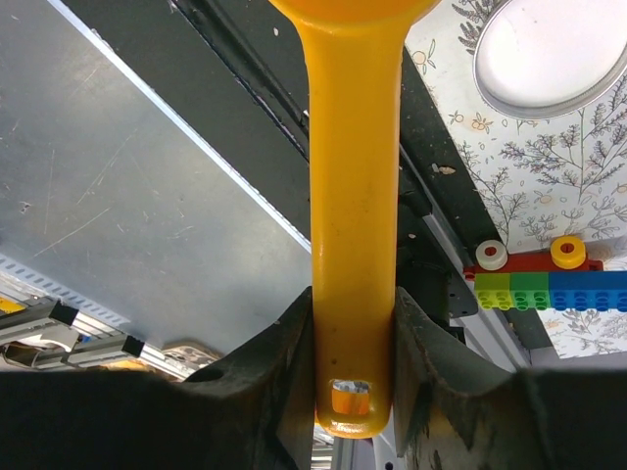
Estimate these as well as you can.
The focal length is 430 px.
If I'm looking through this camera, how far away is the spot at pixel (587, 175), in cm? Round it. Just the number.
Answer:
30
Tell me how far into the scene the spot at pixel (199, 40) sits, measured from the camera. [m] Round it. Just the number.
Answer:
0.26
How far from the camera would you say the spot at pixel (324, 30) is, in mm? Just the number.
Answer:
98
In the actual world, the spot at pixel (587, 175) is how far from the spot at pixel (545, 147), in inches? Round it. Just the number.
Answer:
2
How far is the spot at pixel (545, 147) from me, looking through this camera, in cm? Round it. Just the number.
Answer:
28
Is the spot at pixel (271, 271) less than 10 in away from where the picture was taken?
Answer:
no
